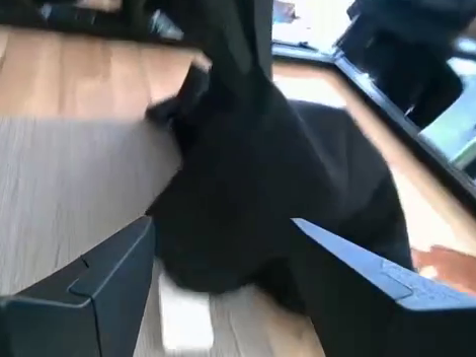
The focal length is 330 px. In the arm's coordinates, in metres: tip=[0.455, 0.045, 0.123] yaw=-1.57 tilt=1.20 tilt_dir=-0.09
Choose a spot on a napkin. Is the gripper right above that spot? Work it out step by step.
Napkin: pixel (273, 185)
Spot straight below the gripper: below the image
Gap right in the image ≈ 0.045 m
Gap up in the image ≈ 0.069 m
Image right, in the arm's axes = (cos(yaw), sin(yaw)) = (cos(-1.57), sin(-1.57)) = (0.001, -1.000)
Image up, in the arm's axes = (-sin(yaw), cos(yaw)) = (1.000, 0.001)
Move = gap right × image right + gap up × image up = 0.045 × (0.001, -1.000) + 0.069 × (1.000, 0.001) = (0.069, -0.045) m
Target = tip + move = (0.455, 0.045) + (0.069, -0.045) = (0.524, 0.000) m
Distance to move = √(0.069² + (-0.045)²) = 0.082 m
Lined up (within 0.02 m)? 0.082 ≥ 0.02, so no
